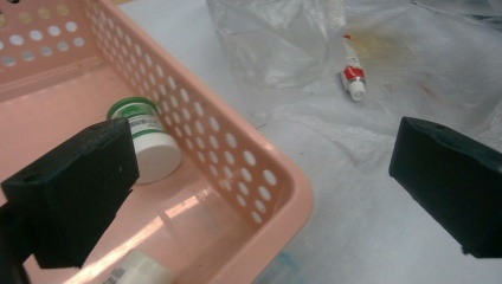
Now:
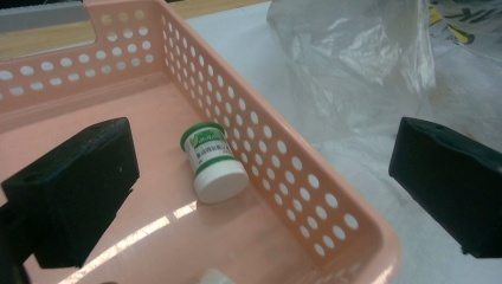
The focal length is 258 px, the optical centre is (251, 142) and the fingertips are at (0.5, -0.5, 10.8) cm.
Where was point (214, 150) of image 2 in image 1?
[138, 125]
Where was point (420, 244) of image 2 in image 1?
[374, 202]
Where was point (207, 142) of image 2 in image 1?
[132, 117]
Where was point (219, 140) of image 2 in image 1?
[145, 114]
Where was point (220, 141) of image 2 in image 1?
[146, 115]
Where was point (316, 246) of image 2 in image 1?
[253, 214]
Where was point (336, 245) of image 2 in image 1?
[267, 207]
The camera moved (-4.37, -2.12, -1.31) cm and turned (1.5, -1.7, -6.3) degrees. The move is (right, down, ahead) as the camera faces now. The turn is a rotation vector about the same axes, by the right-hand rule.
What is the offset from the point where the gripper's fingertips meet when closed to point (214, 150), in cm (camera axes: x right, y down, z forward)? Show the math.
In image 1: (138, 125)
Lens distortion: small
Corrected for the turn = (138, 125) rotated by (-1.5, 1.7, 6.3) degrees = (149, 120)
Disparity in x = 149 - 214 = -65 px
Pixels from centre = 149 - 251 = -102 px
Depth = (focal length * move right - pixels from centre * move ahead) / disparity = (258 * (-4.37) - (-102) * (-1.31)) / (-65) = (-1127.46 - 133.62) / (-65) = -1261.08 / (-65) = 19.4 cm
Right of the camera = (x - centre x) * depth / focal length = (214 - 251) * 19.4 / 258 = -2.8 cm
Down from the camera = (y - centre y) * depth / focal length = (150 - 142) * 19.4 / 258 = 0.6 cm
From the fingertips = (right, down, depth) - fingertips = (-2.8, 0.6, 19.4) - (0.5, -0.5, 10.8) = (-3.3, 1.1, 8.6) cm
Would the fingertips close on that exact spot? no
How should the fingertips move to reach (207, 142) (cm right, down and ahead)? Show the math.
In image 1: (132, 117)
Lens distortion: small
Corrected for the turn = (132, 117) rotated by (-1.5, 1.7, 6.3) degrees = (144, 112)
Disparity in x = 144 - 207 = -63 px
Pixels from centre = 144 - 251 = -107 px
Depth = (focal length * move right - pixels from centre * move ahead) / disparity = (258 * (-4.37) - (-107) * (-1.31)) / (-63) = (-1127.46 - 140.17) / (-63) = -1267.63 / (-63) = 20.1 cm
Right of the camera = (x - centre x) * depth / focal length = (207 - 251) * 20.1 / 258 = -3.4 cm
Down from the camera = (y - centre y) * depth / focal length = (142 - 142) * 20.1 / 258 = 0.0 cm
From the fingertips = (right, down, depth) - fingertips = (-3.4, 0.0, 20.1) - (0.5, -0.5, 10.8) = (-3.9, 0.5, 9.3) cm
Would the fingertips close on that exact spot? no
